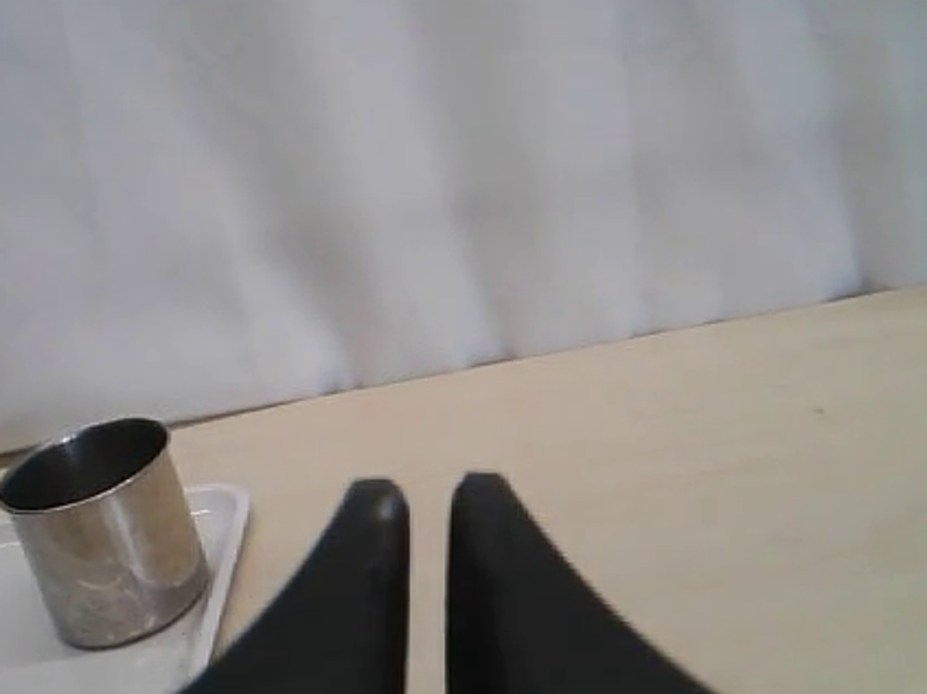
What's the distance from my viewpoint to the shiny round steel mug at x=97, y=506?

About 49.1 cm

